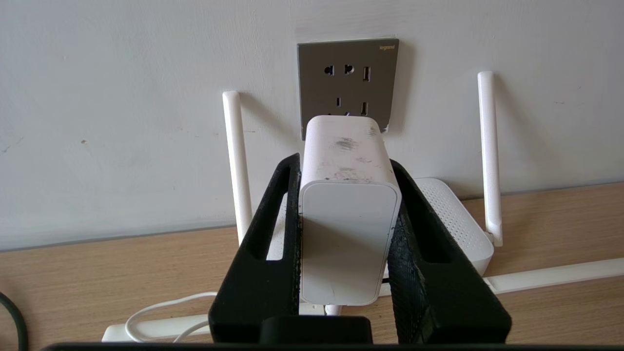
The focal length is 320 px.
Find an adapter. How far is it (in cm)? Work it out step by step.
Position in the image: (349, 214)
Edges: (300, 211), (399, 211)
Size in pixels = 399 − 300 = 99 px
True size ≈ 2.9 cm
Distance from the camera = focal length × true size / size in pixels = 320 × 2.9 / 99 = 9.4 cm
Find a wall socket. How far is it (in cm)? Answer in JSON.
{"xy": [349, 83], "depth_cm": 28.4}
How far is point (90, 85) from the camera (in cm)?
26.3
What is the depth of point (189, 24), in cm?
25.1
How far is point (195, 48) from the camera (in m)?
0.260
